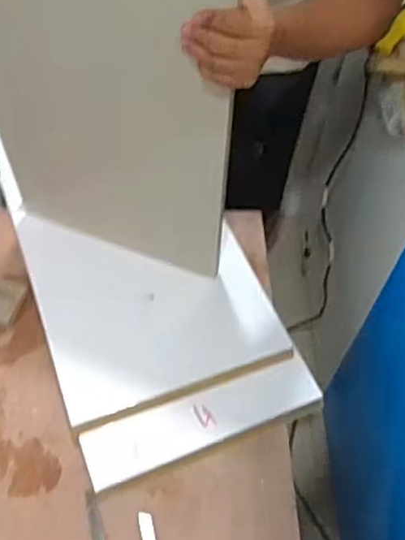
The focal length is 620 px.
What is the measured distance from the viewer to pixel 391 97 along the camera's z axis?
1.032m

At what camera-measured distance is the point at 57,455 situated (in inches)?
36.67

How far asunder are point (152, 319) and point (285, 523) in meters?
0.352

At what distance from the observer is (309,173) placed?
163.7 centimetres

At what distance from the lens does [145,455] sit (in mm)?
919

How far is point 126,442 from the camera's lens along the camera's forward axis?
0.928 m

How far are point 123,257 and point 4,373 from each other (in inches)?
10.43

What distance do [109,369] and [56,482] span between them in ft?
0.573

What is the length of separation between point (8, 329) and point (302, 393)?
0.483 meters

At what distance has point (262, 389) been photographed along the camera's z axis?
0.953 meters

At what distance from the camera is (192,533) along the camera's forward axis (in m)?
0.890

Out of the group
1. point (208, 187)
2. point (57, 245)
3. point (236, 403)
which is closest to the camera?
point (208, 187)

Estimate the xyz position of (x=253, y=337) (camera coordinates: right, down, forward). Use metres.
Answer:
(0.083, 0.107, 1.021)

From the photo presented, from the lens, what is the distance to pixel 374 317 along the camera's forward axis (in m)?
1.165

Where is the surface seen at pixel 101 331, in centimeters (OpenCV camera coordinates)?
(-16.0, 9.6, 99.1)

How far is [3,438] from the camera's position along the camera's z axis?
0.935 metres

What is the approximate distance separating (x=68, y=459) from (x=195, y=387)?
0.212m

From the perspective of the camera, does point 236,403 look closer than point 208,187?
No

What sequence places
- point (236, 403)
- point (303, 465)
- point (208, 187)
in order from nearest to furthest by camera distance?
point (208, 187) → point (236, 403) → point (303, 465)

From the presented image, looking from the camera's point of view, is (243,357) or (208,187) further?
(243,357)

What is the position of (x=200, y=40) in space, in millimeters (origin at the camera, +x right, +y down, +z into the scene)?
(-2, -235, 615)

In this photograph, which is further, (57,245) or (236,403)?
(57,245)

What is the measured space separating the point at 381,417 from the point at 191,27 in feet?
2.614
